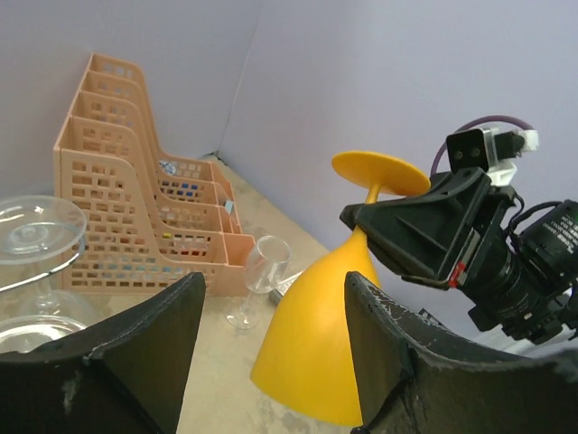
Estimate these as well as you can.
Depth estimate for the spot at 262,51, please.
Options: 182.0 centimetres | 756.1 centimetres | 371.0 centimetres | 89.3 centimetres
89.3 centimetres
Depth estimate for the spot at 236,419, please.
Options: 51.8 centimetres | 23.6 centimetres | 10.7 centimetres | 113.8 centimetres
51.8 centimetres
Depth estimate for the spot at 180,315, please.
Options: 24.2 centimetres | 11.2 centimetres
11.2 centimetres
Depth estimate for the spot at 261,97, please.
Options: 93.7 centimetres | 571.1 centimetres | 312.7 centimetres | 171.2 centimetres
93.7 centimetres
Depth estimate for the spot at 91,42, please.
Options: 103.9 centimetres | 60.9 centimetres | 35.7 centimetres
60.9 centimetres
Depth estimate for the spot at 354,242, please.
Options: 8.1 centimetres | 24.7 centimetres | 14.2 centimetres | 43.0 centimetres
24.7 centimetres
